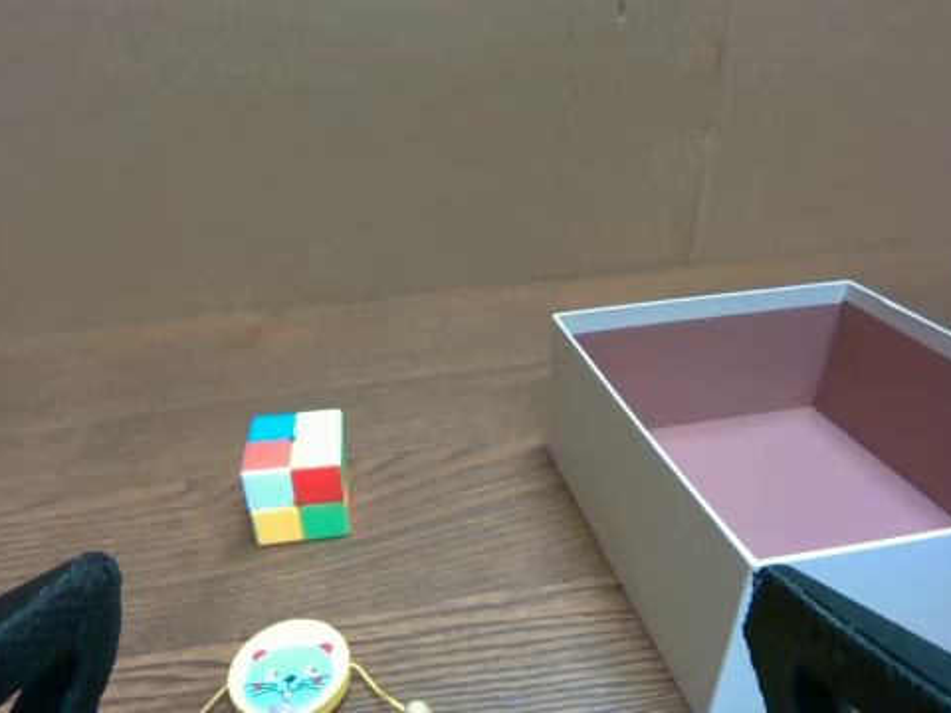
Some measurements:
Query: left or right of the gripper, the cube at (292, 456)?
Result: Left
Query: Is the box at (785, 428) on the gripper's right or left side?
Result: Right
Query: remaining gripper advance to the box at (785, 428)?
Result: 11.0in
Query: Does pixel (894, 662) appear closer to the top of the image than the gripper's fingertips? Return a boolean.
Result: False
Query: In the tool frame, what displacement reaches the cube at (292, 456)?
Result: Left: 2.9in, down: 4.5in, forward: 7.8in
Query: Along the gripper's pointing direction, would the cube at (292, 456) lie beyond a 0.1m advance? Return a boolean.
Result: True
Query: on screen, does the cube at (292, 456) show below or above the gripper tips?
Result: Above
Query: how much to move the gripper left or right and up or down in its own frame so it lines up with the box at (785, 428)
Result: Right: 8.8in, down: 5.9in
